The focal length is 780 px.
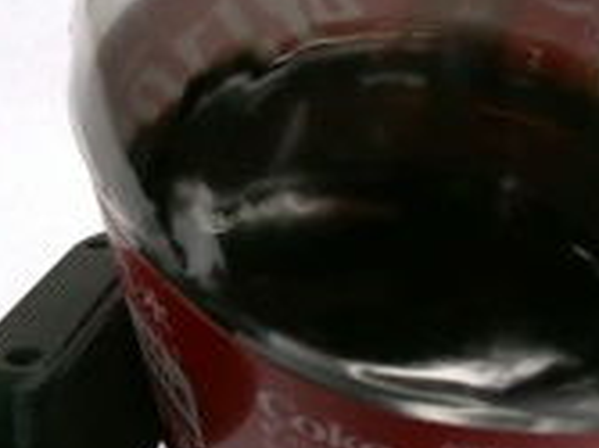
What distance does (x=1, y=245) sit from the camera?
0.590ft

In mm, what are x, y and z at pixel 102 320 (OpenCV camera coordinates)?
(-21, 10, 84)

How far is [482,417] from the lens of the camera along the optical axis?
52 millimetres

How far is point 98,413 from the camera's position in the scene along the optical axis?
82mm

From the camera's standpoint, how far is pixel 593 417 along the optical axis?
5.2 centimetres

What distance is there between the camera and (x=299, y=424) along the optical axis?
0.058 metres

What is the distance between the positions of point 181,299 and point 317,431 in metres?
0.015

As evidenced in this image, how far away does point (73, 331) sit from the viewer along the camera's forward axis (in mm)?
81

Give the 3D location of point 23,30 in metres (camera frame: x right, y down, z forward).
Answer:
(-0.079, -0.055, 0.235)

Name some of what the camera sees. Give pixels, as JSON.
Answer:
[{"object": "cola bottle", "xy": [489, 249]}]

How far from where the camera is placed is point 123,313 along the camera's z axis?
0.287 ft

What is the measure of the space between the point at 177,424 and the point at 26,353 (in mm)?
16

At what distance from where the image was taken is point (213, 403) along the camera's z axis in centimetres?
6.5
